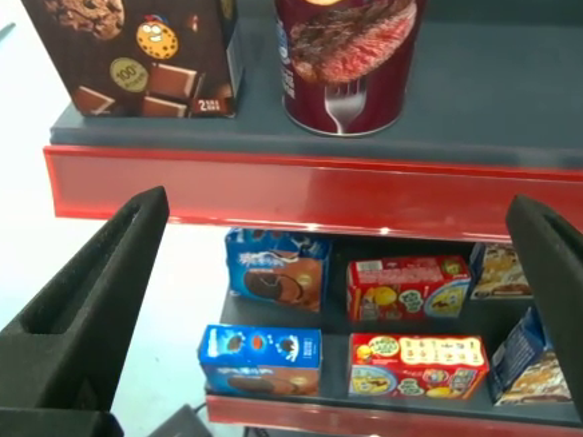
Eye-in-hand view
- Say the depth of the brown cookie box at pixel (135, 46). I need it in inches. Roughly is fine. Say it as you would aloud.
- Eight inches
- Work out how far the spot at (567, 242) is from the camera's viewpoint. I need it in inches. Roughly is fine. Say it as you would aloud.
- Four inches
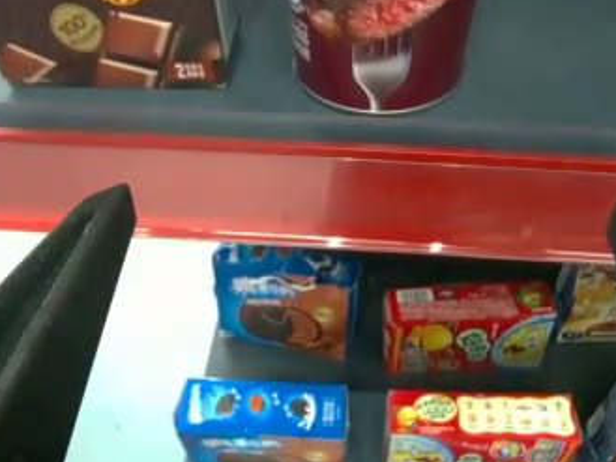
- Say the depth of the spot at (96, 100). I need it in inches. Roughly is fine. Say it as you would aloud.
- Nine inches
- Work out how far the spot at (607, 363) is from the camera's viewpoint. I need it in inches. Roughly is fine. Say it as you would aloud.
- Twenty-three inches
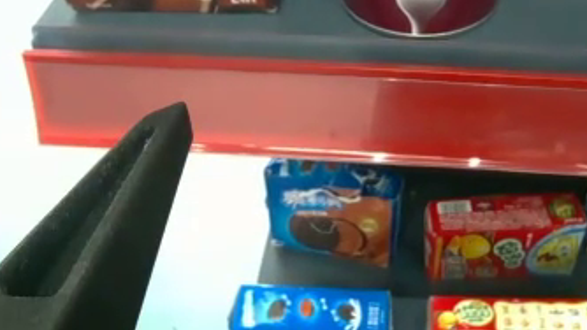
- Say the depth of the spot at (503, 111). I need it in inches. Roughly is fine. Say it as you would aloud.
- Eight inches
- Work out how far the spot at (401, 179) is from the camera's viewpoint. I need it in inches. Roughly is fine. Say it as you would aloud.
- Twenty-two inches
